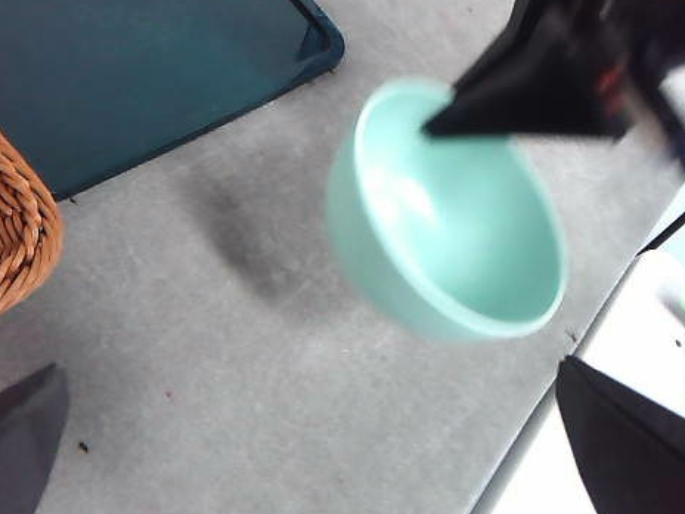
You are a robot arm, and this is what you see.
What's the remaining forward stroke to the tray seen at 99,25?
Approx. 313mm.

What is the depth gap between the gripper fingertips and the hanging bowl seen at 452,210, along the approach direction only?
Approx. 244mm.

Report the horizontal and vertical correction that brings the gripper in line with the tray seen at 99,25.
Left 130mm, then up 38mm.

Determine if the hanging bowl seen at 452,210 is positioned left of the end effector.
No.

